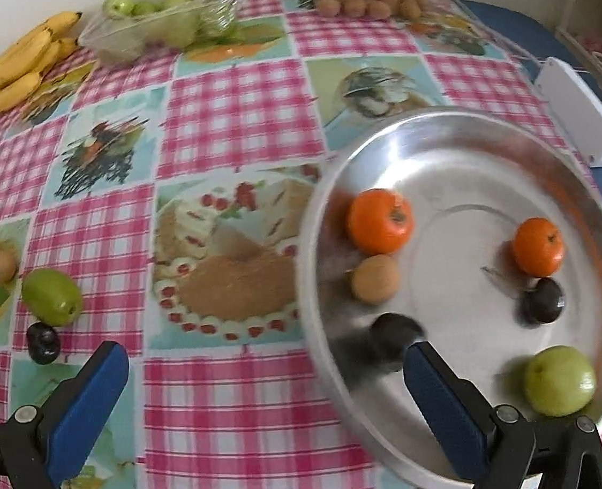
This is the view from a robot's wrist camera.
Query: Check whether the distance from the camera to point x=253, y=395 exceeds 39 centimeters. (yes/no)
Result: No.
Query: Check whether the distance from the camera to point x=434, y=120 exceeds 10 centimeters. (yes/no)
Result: Yes.
Query: Check whether the distance from the camera to point x=444, y=424 exceeds 20 centimeters. (yes/no)
Result: No.
